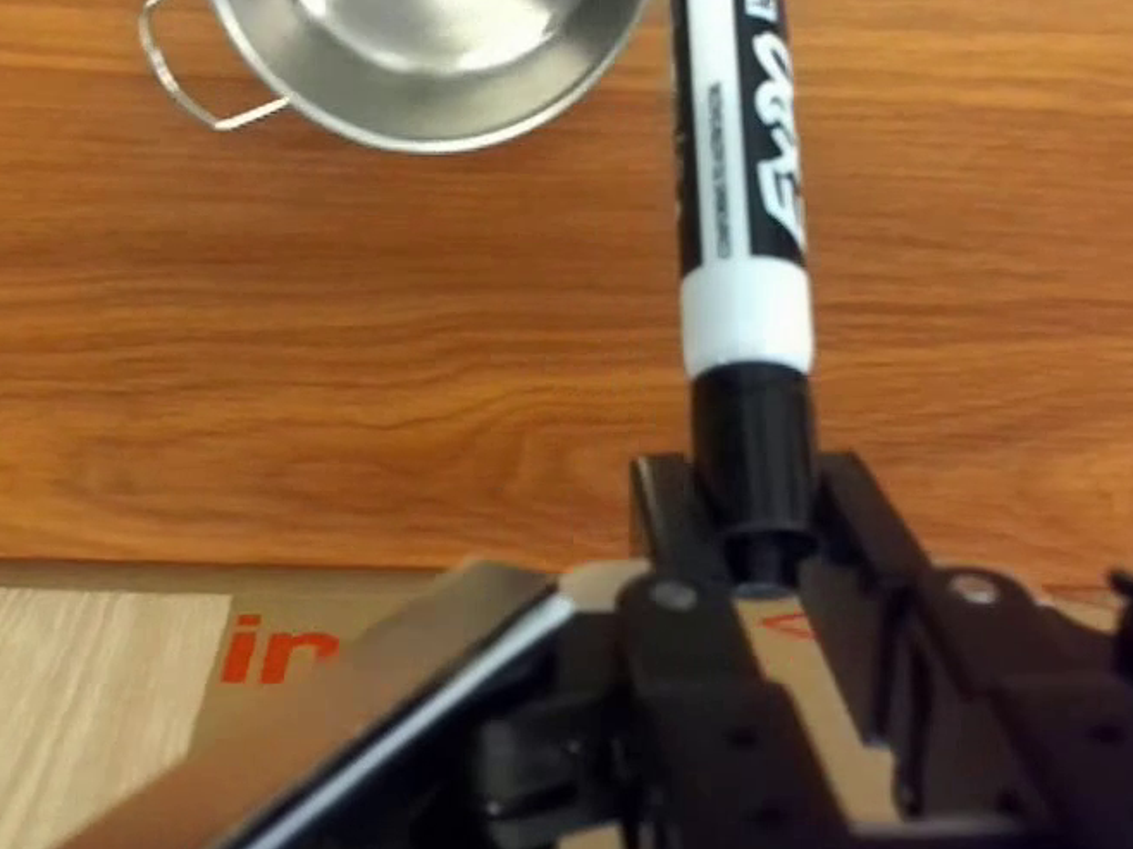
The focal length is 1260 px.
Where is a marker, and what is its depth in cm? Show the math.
Position in the image: (741, 207)
Edge pixels: (679, 197), (799, 189)
Size in the image = √((799 - 679)² + (197 - 189)²) = 120 px
Real size ≈ 1.6 cm
Depth = focal length · real size / size in the image = 1260 · 1.6 / 120 = 16.8 cm
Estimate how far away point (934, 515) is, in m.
0.40
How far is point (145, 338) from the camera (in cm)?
36.8
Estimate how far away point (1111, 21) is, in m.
0.34
